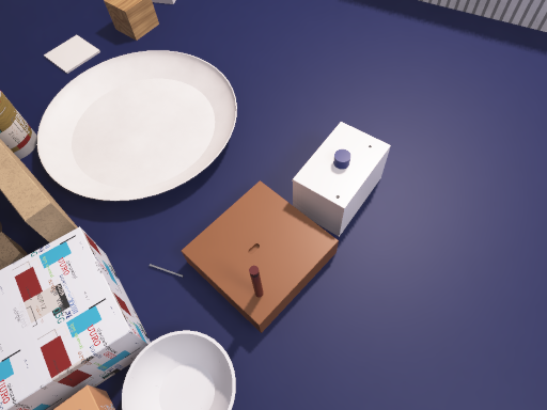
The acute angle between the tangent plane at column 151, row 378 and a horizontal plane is 48°.
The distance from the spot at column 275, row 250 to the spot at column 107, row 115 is 34 cm.
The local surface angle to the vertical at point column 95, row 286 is 90°.
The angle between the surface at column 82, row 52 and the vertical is 89°.
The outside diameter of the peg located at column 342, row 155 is 2 cm.
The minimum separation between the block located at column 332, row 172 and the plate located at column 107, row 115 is 11 cm.
